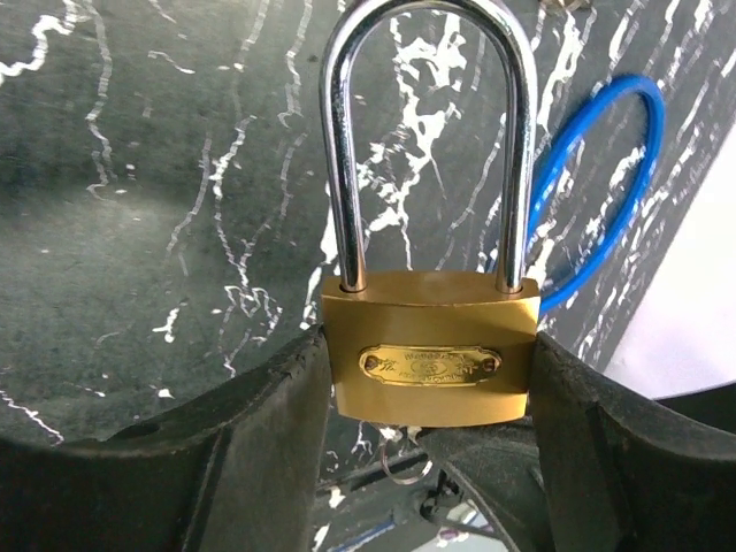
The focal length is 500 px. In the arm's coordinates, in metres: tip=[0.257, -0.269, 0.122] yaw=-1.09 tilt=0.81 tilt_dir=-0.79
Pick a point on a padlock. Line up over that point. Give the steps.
Padlock: pixel (428, 330)
Going straight down, the gripper lands at: (430, 339)
Offset right in the image ~ -0.010 m
Offset up in the image ~ 0.018 m
Image right, in the arm's axes = (cos(yaw), sin(yaw)) = (cos(-1.09), sin(-1.09)) = (0.462, -0.887)
Image up, in the arm's axes = (-sin(yaw), cos(yaw)) = (0.887, 0.462)
Move = offset right * image right + offset up * image up = -0.010 * (0.462, -0.887) + 0.018 * (0.887, 0.462) = (0.011, 0.017) m
Goal = tip + move = (0.257, -0.269) + (0.011, 0.017) = (0.268, -0.252) m
Length of the move = sqrt(0.011**2 + 0.017**2) = 0.02025 m
Lined up before the move (within 0.02 m)? 0.02025 >= 0.02, so no
